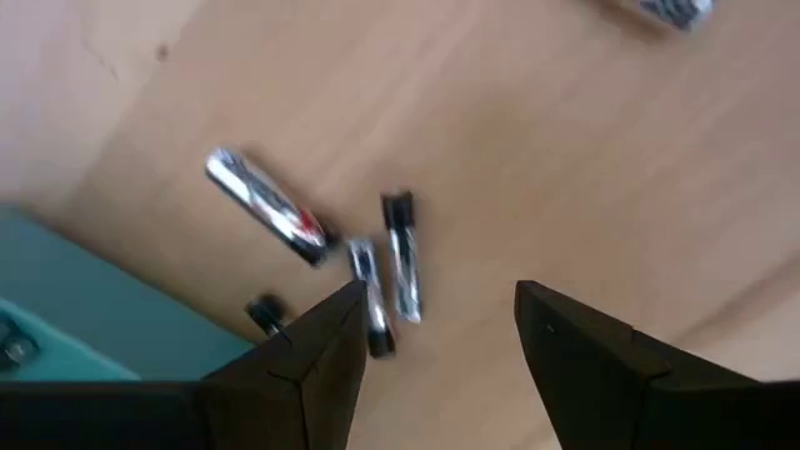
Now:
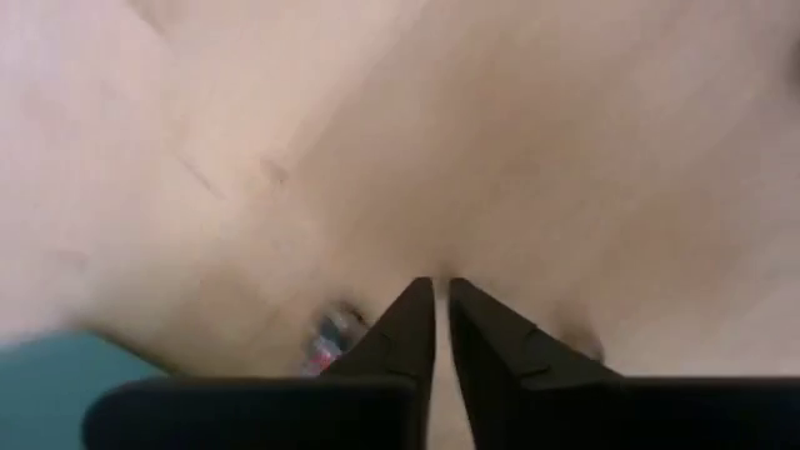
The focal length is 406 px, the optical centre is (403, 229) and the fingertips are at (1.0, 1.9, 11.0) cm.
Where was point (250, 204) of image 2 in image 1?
[144, 85]
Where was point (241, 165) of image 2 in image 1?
[137, 53]
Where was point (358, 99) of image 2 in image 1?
out of view
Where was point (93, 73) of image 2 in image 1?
out of view
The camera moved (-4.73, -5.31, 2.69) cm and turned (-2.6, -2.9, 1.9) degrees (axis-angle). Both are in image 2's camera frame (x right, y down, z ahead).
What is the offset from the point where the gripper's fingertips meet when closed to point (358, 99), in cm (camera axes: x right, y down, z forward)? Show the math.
Match in image 1: out of view, so can't triangulate
Estimated depth ≈ 9.8 cm
Right of the camera = (x − centre x) × depth / focal length = (358 − 403) × 9.8 / 406 = -1.1 cm
Down from the camera = (y − centre y) × depth / focal length = (99 − 229) × 9.8 / 406 = -3.1 cm
From the fingertips = (right, down, depth) − fingertips = (-1.1, -3.1, 9.8) − (1.0, 1.9, 11.0) = (-2.1, -5.0, -1.2) cm
Between the fingers? no
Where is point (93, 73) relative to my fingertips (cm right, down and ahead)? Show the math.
Match in image 1: out of view, so can't triangulate
Estimated depth ≈ 11.3 cm
Right of the camera ≈ -8.8 cm
Down from the camera ≈ -4.4 cm
From the fingertips = (right, down, depth) − fingertips = (-8.8, -4.4, 11.3) − (1.0, 1.9, 11.0) = (-9.8, -6.3, 0.3) cm
Between the fingers? no
